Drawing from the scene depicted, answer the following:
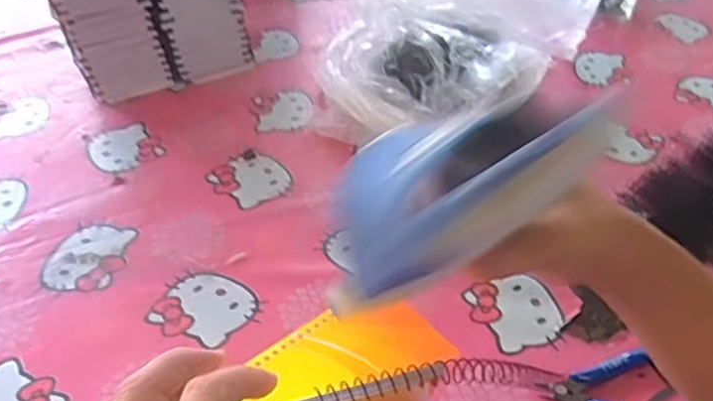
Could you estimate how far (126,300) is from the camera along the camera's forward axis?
0.536m

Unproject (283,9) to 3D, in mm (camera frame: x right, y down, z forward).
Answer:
(-104, -276, 934)

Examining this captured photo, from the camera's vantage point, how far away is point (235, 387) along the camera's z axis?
245 millimetres

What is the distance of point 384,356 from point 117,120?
0.500 meters

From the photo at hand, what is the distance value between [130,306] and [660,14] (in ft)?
2.661

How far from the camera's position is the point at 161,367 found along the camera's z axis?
9.88 inches

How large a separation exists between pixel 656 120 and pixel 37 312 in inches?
26.12

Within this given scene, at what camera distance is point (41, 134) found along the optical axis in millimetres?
717

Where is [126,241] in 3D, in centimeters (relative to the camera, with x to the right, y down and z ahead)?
(-21.4, 4.0, 58.9)

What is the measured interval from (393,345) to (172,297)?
9.66 inches

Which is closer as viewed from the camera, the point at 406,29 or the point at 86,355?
the point at 86,355

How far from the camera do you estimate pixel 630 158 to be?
2.173ft

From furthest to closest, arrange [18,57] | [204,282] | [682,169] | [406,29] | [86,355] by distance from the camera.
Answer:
[18,57], [406,29], [682,169], [204,282], [86,355]

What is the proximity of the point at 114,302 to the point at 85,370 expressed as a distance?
0.067 metres

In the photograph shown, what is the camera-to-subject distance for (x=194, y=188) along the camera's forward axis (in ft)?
2.111

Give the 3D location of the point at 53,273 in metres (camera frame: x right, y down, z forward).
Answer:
(-0.269, 0.066, 0.560)

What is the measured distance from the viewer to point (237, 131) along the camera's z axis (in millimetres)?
713

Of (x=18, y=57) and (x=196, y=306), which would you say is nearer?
(x=196, y=306)

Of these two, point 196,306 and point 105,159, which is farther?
point 105,159

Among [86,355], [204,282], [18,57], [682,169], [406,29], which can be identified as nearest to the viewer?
[86,355]

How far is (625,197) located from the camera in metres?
0.613

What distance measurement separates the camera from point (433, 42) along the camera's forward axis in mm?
704

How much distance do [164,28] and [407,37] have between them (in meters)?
0.278
